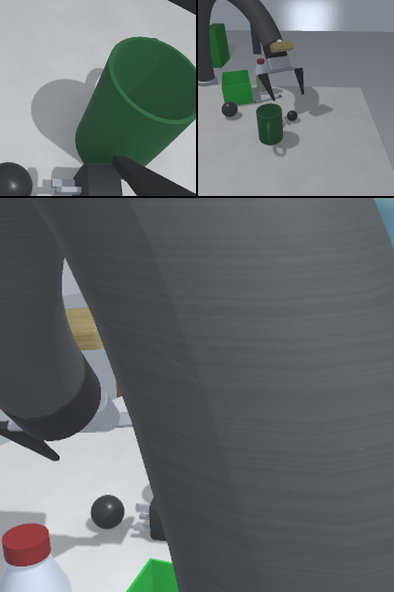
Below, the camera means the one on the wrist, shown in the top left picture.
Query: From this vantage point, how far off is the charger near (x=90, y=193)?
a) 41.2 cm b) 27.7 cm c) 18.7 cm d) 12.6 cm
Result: c
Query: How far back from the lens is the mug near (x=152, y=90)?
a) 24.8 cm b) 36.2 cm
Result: a
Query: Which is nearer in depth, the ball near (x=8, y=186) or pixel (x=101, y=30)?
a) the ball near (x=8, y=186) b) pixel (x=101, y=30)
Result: a
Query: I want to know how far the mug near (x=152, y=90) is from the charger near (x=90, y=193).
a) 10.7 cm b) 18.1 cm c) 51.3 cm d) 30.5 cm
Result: a
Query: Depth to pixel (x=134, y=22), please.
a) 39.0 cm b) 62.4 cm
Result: a
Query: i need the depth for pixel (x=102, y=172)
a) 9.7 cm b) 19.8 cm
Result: b
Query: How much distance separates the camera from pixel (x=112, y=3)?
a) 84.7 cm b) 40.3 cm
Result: b
